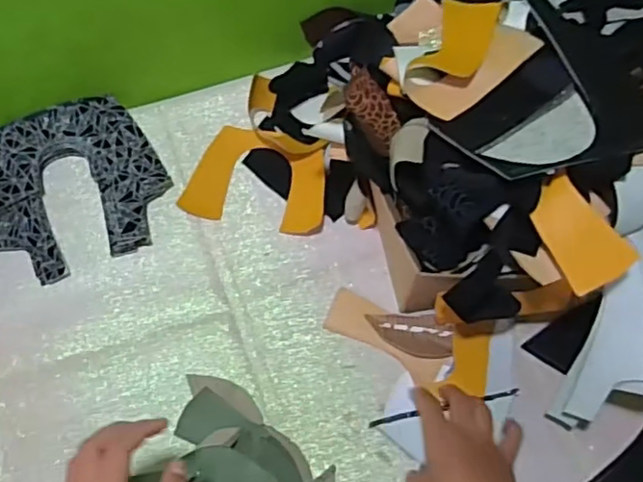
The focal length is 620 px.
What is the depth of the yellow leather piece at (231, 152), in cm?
68.2
